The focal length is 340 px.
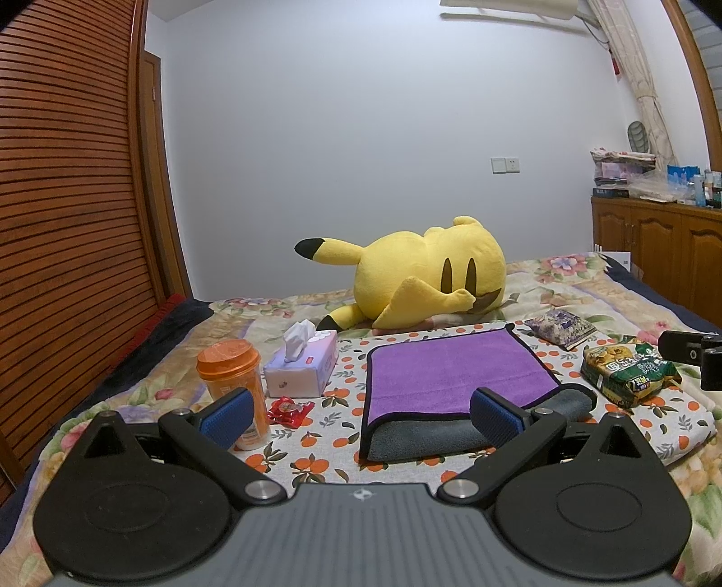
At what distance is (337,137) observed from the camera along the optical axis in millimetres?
1650

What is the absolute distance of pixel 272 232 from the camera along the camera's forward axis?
1.820 metres

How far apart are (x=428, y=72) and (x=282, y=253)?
1.344m

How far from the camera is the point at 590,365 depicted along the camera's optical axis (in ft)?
1.350

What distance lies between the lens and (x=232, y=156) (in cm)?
168.6

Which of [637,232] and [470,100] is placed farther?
[470,100]

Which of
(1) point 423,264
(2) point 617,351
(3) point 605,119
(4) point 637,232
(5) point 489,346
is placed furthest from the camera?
(3) point 605,119

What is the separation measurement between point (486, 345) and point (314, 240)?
46.7 centimetres

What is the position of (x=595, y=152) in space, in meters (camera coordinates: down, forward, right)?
(-0.974, 1.516, 1.416)

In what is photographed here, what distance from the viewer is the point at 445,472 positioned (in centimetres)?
32.5

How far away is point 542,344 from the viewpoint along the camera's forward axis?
0.566 m

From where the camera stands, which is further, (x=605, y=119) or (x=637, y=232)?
(x=605, y=119)

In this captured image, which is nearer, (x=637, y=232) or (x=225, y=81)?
(x=637, y=232)

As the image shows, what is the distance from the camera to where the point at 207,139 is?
1651 millimetres

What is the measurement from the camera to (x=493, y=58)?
1447mm

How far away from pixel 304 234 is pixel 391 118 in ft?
2.668

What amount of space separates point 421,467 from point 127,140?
1.092 m

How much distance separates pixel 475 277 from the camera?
0.753 meters

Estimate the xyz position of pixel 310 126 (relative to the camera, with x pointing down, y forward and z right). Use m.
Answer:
(-1.020, 1.631, -0.291)

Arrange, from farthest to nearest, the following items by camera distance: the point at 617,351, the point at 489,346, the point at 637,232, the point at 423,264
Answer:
the point at 637,232 > the point at 423,264 > the point at 489,346 > the point at 617,351

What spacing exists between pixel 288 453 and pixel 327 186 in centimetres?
159.9

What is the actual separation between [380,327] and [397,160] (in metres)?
1.248

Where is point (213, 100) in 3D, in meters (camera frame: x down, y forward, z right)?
(-1.269, 1.571, -0.898)
